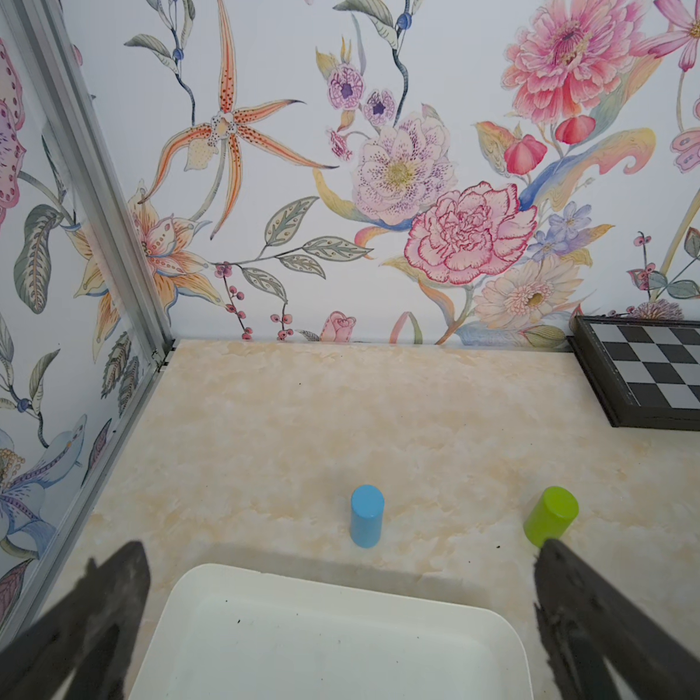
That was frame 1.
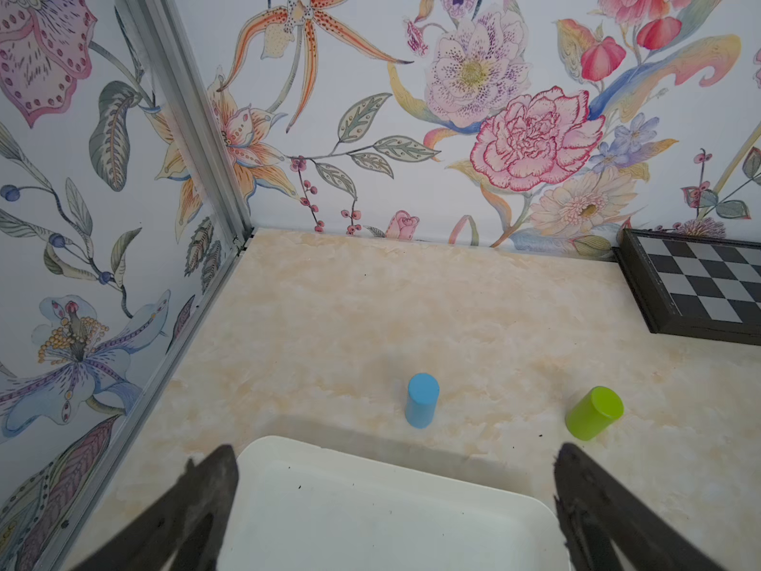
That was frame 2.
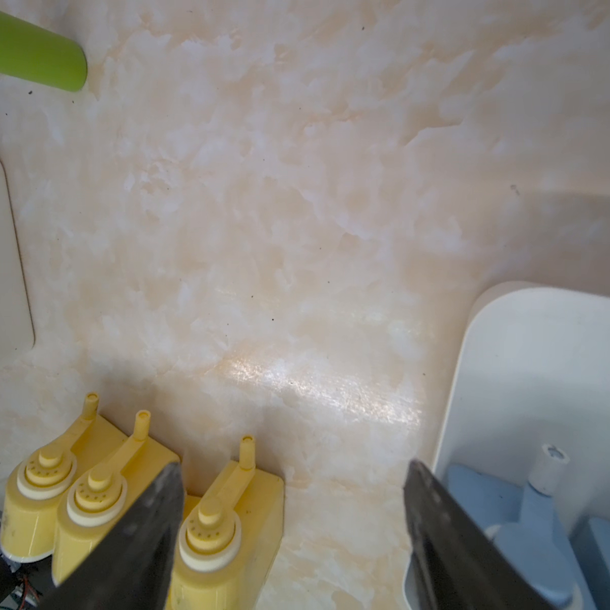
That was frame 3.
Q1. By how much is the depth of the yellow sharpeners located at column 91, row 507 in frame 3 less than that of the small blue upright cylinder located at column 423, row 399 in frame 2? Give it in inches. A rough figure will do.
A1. 3 inches.

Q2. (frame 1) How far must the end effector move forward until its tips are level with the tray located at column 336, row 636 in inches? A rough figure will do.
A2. About 5 inches.

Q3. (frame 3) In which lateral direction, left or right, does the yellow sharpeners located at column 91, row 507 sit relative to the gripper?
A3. Left.

